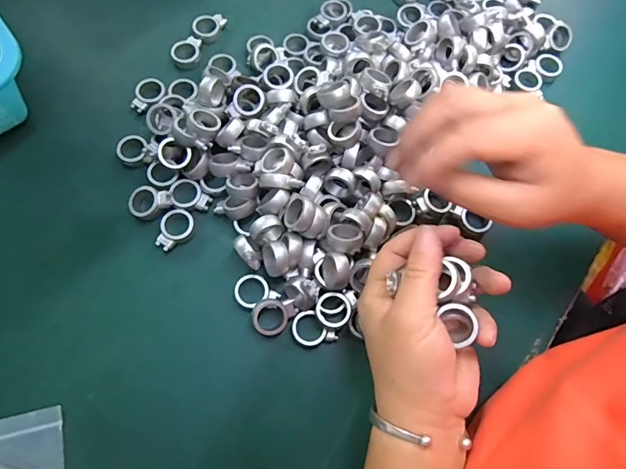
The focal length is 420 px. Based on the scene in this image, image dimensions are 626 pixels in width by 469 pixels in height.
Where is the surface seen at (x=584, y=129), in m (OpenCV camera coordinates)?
(0.258, -0.100, 0.403)

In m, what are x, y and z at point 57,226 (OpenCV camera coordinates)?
(-0.202, -0.006, 0.331)

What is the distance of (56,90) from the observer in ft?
1.215

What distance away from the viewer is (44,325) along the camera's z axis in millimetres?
301

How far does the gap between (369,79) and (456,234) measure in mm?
158

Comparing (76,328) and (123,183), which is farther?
(123,183)

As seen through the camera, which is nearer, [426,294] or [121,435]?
[426,294]

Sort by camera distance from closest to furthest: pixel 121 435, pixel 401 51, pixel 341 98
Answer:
pixel 121 435, pixel 341 98, pixel 401 51

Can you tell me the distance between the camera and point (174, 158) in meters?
0.348

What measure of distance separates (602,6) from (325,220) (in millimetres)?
399

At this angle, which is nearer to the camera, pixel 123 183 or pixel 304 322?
pixel 304 322

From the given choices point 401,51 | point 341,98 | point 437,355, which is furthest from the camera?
point 401,51

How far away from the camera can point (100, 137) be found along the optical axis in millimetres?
360

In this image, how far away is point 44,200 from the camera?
0.336 metres

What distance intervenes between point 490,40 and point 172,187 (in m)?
0.312

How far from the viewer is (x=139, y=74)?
38.5 centimetres

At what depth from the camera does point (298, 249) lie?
31.0 centimetres

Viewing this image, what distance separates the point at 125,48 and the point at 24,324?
261 millimetres

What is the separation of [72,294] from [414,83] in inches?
12.09

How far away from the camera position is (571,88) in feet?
1.321

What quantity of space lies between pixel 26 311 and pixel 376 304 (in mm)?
252

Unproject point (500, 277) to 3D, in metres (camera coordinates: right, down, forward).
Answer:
(0.108, 0.025, 0.243)

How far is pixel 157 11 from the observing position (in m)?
0.417
